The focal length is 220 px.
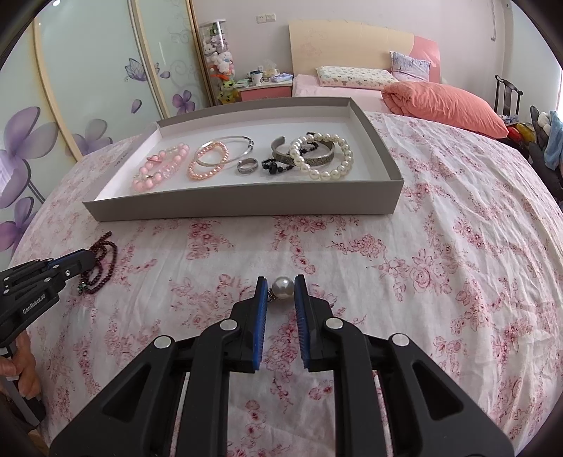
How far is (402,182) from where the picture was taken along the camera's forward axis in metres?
0.132

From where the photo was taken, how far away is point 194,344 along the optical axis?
0.066 m

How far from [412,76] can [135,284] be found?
2.222 meters

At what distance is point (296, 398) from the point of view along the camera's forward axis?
8.6 centimetres

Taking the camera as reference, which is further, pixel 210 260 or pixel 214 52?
pixel 214 52

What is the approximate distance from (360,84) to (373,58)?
0.539m

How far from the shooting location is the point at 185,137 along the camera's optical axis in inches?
11.64

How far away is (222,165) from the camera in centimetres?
22.1

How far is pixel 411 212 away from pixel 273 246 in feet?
0.387

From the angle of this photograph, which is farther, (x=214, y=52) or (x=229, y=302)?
(x=214, y=52)

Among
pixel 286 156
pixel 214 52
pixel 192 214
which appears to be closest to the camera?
pixel 192 214

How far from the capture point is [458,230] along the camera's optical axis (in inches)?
5.45

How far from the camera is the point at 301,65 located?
155.0cm

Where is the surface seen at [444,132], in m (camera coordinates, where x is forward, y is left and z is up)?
(0.257, -0.271, 0.160)

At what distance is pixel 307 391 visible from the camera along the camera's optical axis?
0.089 metres

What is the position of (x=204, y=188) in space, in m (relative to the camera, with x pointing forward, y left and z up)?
(0.148, 0.055, 0.028)

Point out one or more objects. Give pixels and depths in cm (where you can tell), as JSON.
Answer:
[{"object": "silver ring", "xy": [246, 165]}, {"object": "metal cuff", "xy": [306, 154]}, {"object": "pearl bracelet", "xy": [325, 154]}, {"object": "tray", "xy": [243, 206], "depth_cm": 16.0}, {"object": "nightstand", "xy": [266, 88], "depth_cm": 153.0}, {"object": "pearl ring", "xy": [282, 288]}]

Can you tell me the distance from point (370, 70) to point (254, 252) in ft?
6.589
